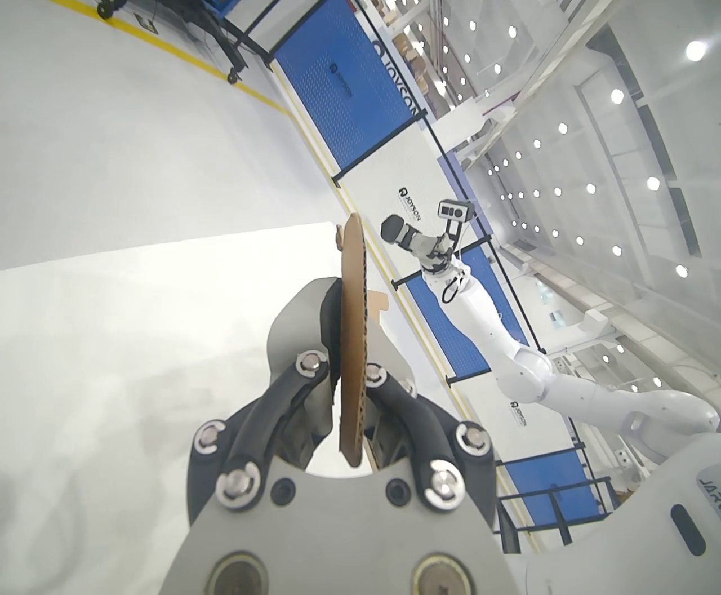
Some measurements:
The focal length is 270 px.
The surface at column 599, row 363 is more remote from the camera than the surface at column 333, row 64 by 205 cm.
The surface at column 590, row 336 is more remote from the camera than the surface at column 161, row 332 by 442 cm.
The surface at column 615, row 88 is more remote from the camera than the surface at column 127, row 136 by 214 cm.
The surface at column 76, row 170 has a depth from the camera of 81 cm.
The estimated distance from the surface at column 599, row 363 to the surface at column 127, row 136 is 704 cm.
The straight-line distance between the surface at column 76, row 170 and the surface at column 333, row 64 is 293 cm.
